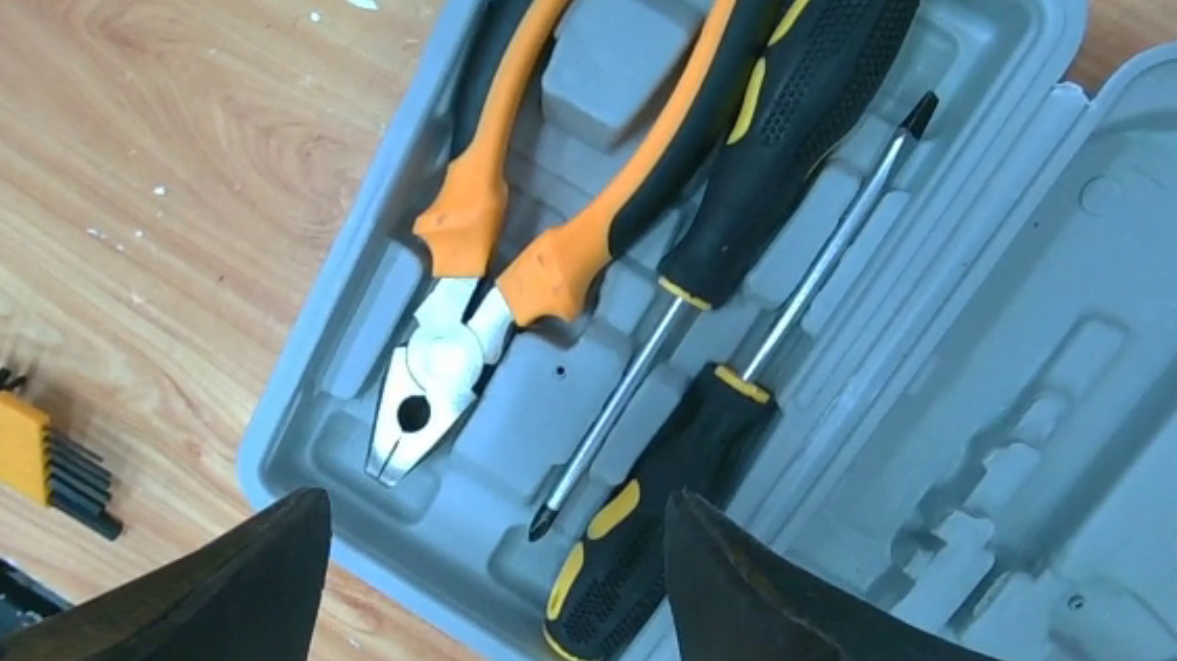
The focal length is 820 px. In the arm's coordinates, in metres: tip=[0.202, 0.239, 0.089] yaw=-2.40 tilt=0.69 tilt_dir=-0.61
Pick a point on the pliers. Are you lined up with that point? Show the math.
Pliers: at (440, 369)
Going straight down, the gripper lands at: (544, 438)
Error right in the image ≈ -0.025 m
Error up in the image ≈ 0.017 m
Image right, in the arm's axes = (cos(yaw), sin(yaw)) = (cos(-2.40), sin(-2.40)) = (-0.737, -0.675)
Image up, in the arm's axes = (-sin(yaw), cos(yaw)) = (0.675, -0.737)
Move = error right × image right + error up × image up = -0.025 × (-0.737, -0.675) + 0.017 × (0.675, -0.737) = (0.030, 0.004) m
Target = tip + move = (0.202, 0.239) + (0.030, 0.004) = (0.232, 0.243) m
Distance to move = √(0.030² + 0.004²) = 0.030 m
Lined up (within 0.02 m)? 0.030 ≥ 0.02, so no
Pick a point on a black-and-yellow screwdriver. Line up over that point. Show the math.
Black-and-yellow screwdriver: at (835, 49)
Going straight down, the gripper lands at: (544, 438)
Error right in the image ≈ 0.063 m
Error up in the image ≈ 0.088 m
Image right, in the arm's axes = (cos(yaw), sin(yaw)) = (cos(-2.40), sin(-2.40)) = (-0.737, -0.675)
Image up, in the arm's axes = (-sin(yaw), cos(yaw)) = (0.675, -0.737)
Move = error right × image right + error up × image up = 0.063 × (-0.737, -0.675) + 0.088 × (0.675, -0.737) = (0.013, -0.107) m
Target = tip + move = (0.202, 0.239) + (0.013, -0.107) = (0.215, 0.132) m
Distance to move = √(0.013² + (-0.107)²) = 0.108 m
Lined up before the move (within 0.02 m)? 0.108 ≥ 0.02, so no
